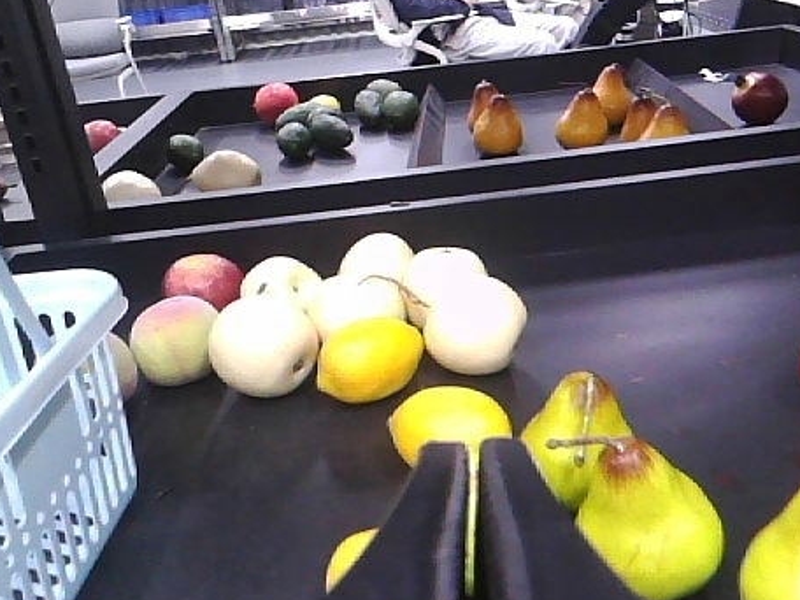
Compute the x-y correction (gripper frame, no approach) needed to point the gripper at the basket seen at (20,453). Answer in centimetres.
It's 22.3 cm left and 16.6 cm down.
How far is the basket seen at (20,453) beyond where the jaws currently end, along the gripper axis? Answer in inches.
11.2 in or so.
